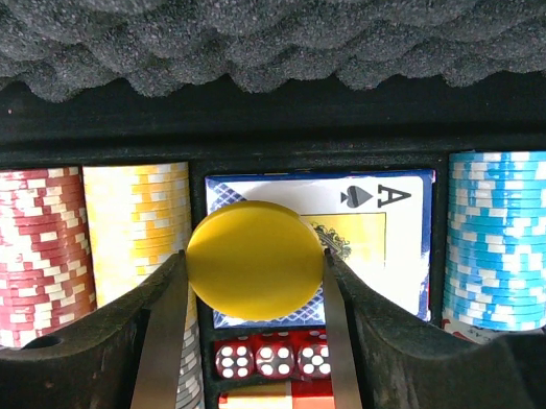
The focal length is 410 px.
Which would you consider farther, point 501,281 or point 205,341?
point 205,341

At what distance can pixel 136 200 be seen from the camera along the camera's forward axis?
0.15 m

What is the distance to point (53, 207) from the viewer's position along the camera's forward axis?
0.15 m

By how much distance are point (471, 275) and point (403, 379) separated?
0.383 feet

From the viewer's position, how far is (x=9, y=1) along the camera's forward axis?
0.233 ft

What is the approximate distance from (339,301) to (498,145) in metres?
0.09

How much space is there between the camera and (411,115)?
14.7 cm

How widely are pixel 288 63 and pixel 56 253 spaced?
11.1 centimetres

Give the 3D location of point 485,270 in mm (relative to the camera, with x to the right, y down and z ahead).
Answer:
(80, 25, 153)

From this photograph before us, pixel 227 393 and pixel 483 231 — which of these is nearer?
pixel 483 231

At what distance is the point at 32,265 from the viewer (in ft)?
0.50

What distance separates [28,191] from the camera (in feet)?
0.49

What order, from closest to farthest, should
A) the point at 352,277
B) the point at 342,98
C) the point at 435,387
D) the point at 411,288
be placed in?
the point at 435,387 → the point at 352,277 → the point at 342,98 → the point at 411,288

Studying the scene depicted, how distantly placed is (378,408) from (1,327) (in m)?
0.15

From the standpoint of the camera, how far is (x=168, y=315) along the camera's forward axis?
11.0 cm

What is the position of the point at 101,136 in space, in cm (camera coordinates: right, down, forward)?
(-6.3, -2.5, 15.1)

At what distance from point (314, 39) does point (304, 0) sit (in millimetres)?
20

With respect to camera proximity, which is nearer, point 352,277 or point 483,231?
point 352,277

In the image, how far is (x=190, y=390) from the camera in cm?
16.8

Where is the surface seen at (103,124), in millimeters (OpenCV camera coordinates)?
(-61, -29, 149)

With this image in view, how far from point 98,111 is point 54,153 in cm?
2.4

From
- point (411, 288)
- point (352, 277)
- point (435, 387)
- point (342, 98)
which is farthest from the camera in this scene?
point (411, 288)

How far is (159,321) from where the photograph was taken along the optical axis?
101mm
